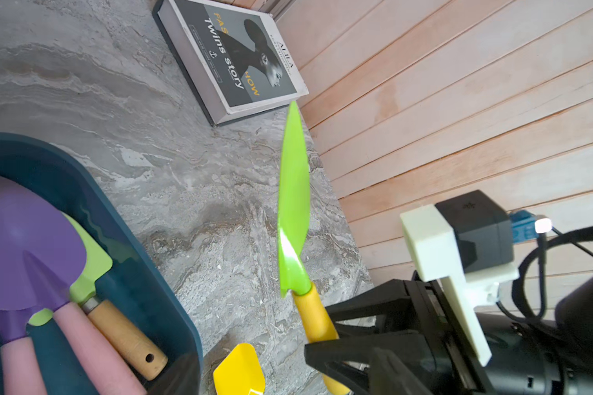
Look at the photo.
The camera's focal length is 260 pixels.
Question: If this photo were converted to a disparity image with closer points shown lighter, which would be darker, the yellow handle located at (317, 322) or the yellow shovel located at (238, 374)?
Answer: the yellow shovel

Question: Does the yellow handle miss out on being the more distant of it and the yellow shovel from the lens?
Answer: yes

